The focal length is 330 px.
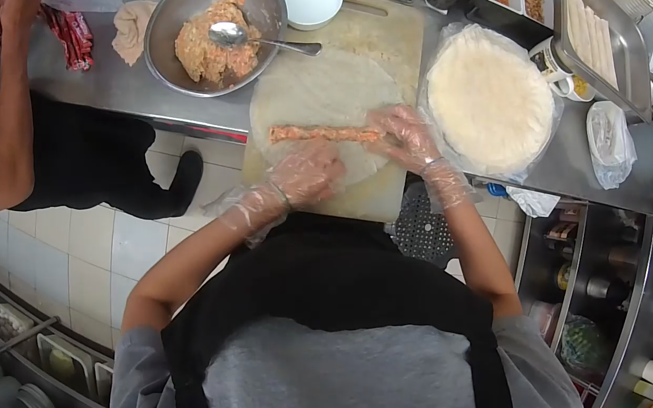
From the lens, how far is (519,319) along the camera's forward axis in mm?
291

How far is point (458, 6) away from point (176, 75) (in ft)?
1.770

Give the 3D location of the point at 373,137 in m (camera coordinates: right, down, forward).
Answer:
(0.071, -0.101, 0.479)

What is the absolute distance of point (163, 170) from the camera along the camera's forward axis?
1.225m

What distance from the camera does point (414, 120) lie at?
0.447 metres

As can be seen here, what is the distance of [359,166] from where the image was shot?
0.492m

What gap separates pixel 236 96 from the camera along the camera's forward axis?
18.97 inches

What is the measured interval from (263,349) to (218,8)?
498 mm

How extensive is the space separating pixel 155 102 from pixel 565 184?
819 mm

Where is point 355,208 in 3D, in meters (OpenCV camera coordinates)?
(0.045, 0.007, 0.512)

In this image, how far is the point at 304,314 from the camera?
8.98 inches

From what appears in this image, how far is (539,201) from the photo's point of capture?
3.117 feet

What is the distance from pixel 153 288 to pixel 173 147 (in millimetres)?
1124

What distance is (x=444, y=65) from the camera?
0.488 metres

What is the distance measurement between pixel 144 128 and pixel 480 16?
34.64 inches

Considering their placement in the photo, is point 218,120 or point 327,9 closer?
point 327,9

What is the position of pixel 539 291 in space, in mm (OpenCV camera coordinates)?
(1053, 469, 1340)

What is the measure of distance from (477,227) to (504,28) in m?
0.419

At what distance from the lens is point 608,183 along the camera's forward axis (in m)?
0.544
